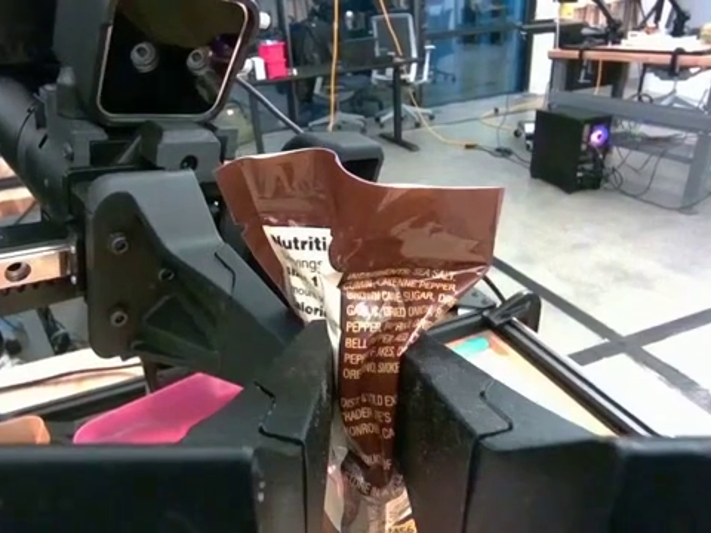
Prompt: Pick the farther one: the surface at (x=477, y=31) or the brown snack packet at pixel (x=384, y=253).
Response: surface at (x=477, y=31)

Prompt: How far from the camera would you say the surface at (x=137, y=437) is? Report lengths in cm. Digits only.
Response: 40.4

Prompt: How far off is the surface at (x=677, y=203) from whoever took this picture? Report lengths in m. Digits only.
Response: 3.030

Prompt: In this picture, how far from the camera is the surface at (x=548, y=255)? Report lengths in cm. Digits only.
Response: 258.9

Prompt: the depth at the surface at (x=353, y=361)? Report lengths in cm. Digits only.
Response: 8.6

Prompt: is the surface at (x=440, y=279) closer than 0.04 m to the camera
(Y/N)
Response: N

